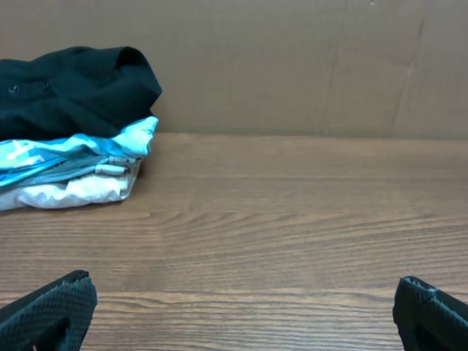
lateral move to align with the black fabric at (85, 91) (millimetres; positive means left): 203
the cloth at (96, 188) horizontal offset from tool tip (millimetres; positive means left): 185
